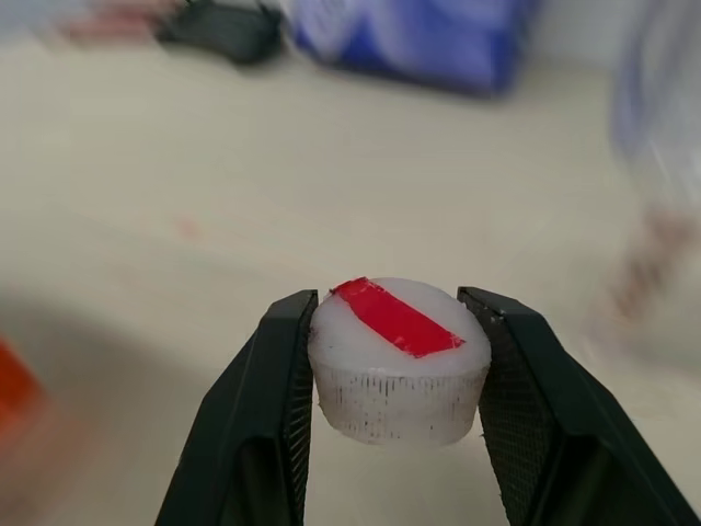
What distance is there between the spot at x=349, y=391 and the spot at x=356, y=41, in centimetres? ~46.0 cm.
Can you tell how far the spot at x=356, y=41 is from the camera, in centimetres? ~45.4 cm.
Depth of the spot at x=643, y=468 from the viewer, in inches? ~2.2 in.
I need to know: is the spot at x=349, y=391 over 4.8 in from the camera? No.
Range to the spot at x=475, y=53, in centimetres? ~39.9 cm.
